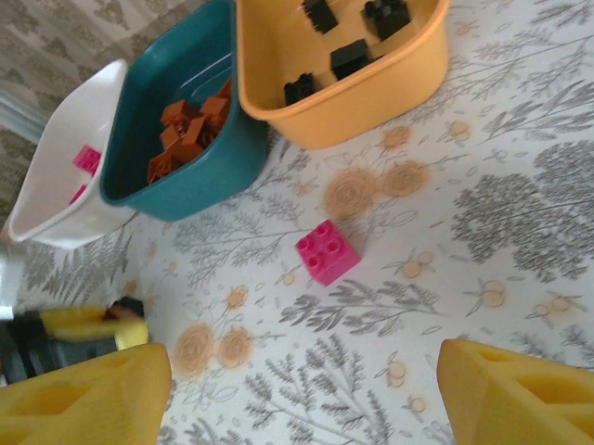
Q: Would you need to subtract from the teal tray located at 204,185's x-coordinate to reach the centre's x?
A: no
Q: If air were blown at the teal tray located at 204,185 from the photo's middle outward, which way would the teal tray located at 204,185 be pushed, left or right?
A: left
